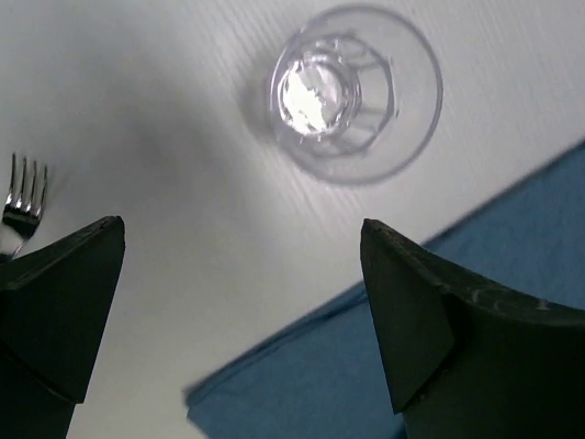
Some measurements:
Looking at the gripper, is the fork off to its left or its right? left
Check: the blue placemat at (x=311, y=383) lies to the left of the end effector? (yes/no) No
Tell me the distance from the viewpoint to the fork. Measure in cm. Leave out the unit. 28.5
What's the camera depth reading for the blue placemat? Measure in cm. Leave out the unit. 32.5
